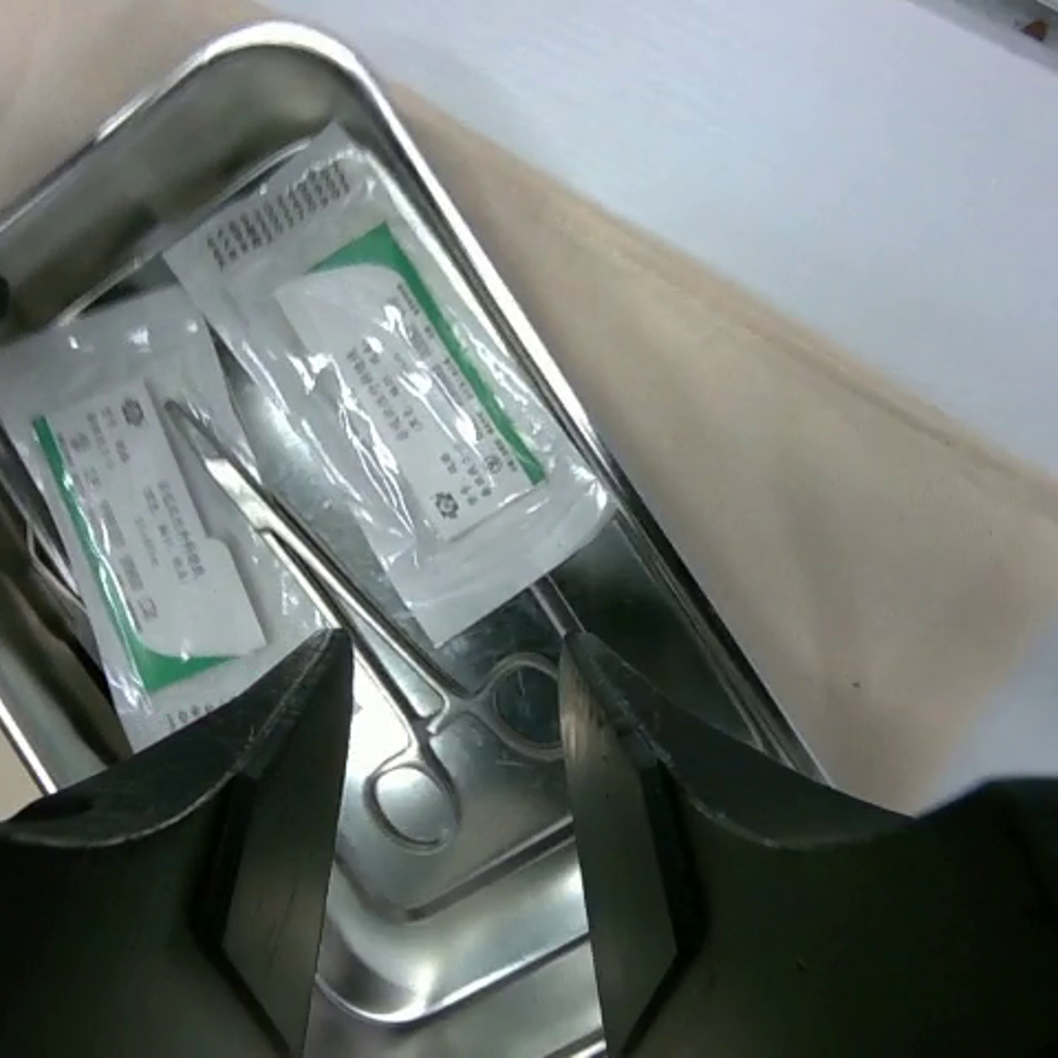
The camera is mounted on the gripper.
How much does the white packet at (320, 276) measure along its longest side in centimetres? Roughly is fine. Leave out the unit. 13
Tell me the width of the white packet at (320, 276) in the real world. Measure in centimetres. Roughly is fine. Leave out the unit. 6
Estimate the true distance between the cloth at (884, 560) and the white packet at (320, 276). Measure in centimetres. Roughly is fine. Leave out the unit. 16
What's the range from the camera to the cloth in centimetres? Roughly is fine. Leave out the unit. 22
